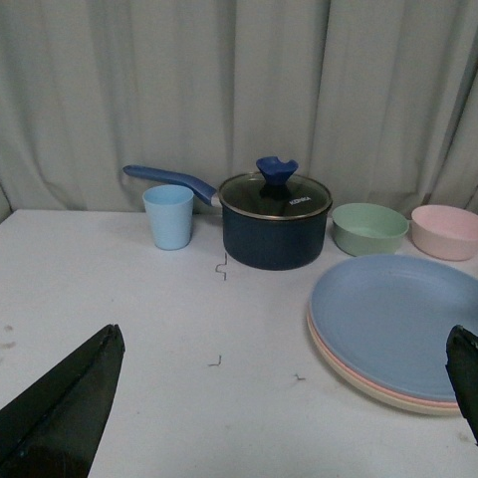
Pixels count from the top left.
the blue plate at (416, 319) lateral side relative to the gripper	right
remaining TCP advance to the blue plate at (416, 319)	11.5 in
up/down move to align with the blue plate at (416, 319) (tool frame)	down: 9.7 in
